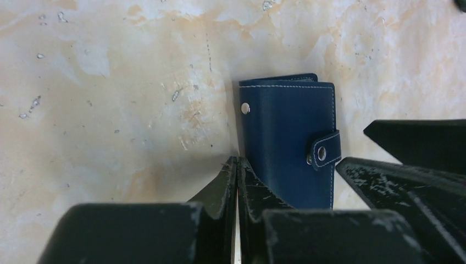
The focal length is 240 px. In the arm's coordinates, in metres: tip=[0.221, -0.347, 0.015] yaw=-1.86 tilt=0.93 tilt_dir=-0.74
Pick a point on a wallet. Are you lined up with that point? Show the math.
Wallet: at (287, 103)
Spot straight below the gripper: (232, 161)
Error right in the image ~ 0.027 m
Error up in the image ~ 0.037 m
Image right, in the arm's axes = (cos(yaw), sin(yaw)) = (cos(-1.86), sin(-1.86)) = (-0.285, -0.958)
Image up, in the arm's axes = (-sin(yaw), cos(yaw)) = (0.958, -0.285)
Move = error right * image right + error up * image up = 0.027 * (-0.285, -0.958) + 0.037 * (0.958, -0.285) = (0.028, -0.036) m
Target = tip + move = (0.221, -0.347) + (0.028, -0.036) = (0.249, -0.383) m
Length of the move = sqrt(0.028**2 + (-0.036)**2) = 0.046 m
Lined up (within 0.02 m)? 0.046 >= 0.02, so no
